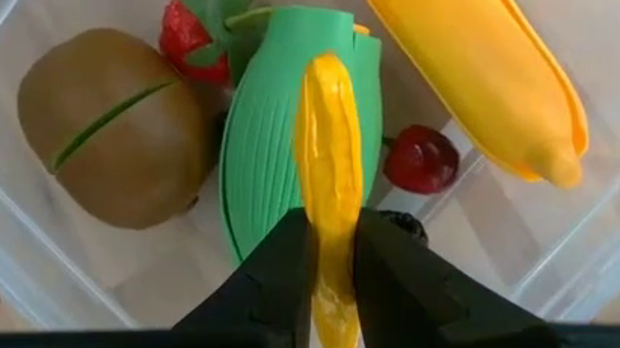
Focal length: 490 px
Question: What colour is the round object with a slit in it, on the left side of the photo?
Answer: Brown with a green slit

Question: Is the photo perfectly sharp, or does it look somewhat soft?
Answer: The photo looks somewhat soft, with fine details slightly blurred.

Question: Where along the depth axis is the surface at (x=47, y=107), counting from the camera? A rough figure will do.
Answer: It's roughly 14 cm from the lens.

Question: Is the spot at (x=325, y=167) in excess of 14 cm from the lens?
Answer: no

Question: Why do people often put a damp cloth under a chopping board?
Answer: A damp cloth helps stop the board from sliding around while they cut.

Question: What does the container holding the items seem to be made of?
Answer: It seems to be made of clear plastic.

